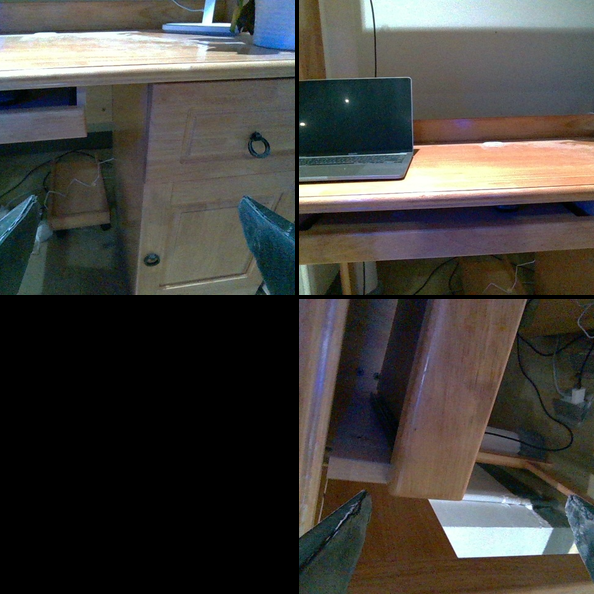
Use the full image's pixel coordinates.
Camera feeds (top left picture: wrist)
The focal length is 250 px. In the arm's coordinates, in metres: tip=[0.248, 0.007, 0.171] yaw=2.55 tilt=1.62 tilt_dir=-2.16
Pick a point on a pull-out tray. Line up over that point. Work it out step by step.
Pull-out tray: pixel (0, 126)
Where the gripper would land: (136, 221)
Error right in the image ≈ -0.176 m
Error up in the image ≈ 0.244 m
Image right, in the arm's axes = (cos(yaw), sin(yaw)) = (cos(2.55), sin(2.55)) = (-0.830, 0.558)
Image up, in the arm's axes = (-sin(yaw), cos(yaw)) = (-0.558, -0.830)
Move = error right × image right + error up × image up = -0.176 × (-0.830, 0.558) + 0.244 × (-0.558, -0.830) = (0.010, -0.301) m
Target = tip + move = (0.248, 0.007) + (0.010, -0.301) = (0.258, -0.294) m
Length of the move = √(0.010² + (-0.301)²) = 0.301 m
Lined up before moving (within 0.02 m)? 0.301 ≥ 0.02, so no
